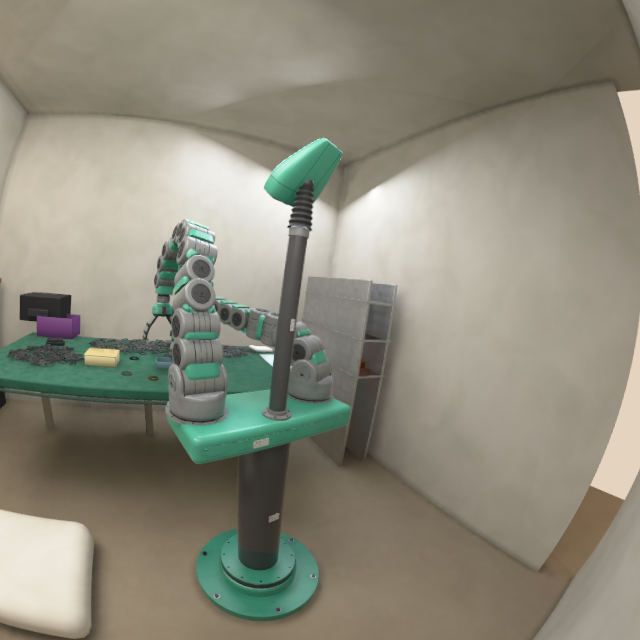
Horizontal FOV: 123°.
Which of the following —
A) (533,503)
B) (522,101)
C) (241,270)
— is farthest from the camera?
(241,270)

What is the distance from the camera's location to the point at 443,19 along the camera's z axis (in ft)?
2.537

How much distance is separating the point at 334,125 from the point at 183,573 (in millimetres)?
2970

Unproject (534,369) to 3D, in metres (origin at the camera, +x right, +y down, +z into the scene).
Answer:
(1.050, 0.242, 1.190)

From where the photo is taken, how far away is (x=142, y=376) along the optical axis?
1237 millimetres

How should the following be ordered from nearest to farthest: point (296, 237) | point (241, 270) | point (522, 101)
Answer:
point (296, 237)
point (522, 101)
point (241, 270)

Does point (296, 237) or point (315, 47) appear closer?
point (296, 237)

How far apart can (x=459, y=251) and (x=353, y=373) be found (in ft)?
3.403

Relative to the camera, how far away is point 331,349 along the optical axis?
7.271 ft

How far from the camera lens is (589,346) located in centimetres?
94.4

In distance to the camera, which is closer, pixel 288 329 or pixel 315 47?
pixel 288 329

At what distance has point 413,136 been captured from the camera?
1983mm

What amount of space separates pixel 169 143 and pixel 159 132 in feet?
0.497

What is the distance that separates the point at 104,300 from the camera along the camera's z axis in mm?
2012

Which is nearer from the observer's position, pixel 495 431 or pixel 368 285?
pixel 495 431

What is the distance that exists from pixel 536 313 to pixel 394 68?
1534 millimetres

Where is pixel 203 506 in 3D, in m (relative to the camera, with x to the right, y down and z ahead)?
(-0.647, 1.036, 1.350)

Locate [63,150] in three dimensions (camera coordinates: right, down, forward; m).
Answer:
(-2.171, -1.435, 1.570)

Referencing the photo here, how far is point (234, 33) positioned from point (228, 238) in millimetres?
1678

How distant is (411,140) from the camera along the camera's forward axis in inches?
78.93

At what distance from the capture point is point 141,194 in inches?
79.45

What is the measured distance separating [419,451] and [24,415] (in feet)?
10.157

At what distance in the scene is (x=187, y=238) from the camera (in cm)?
78.6
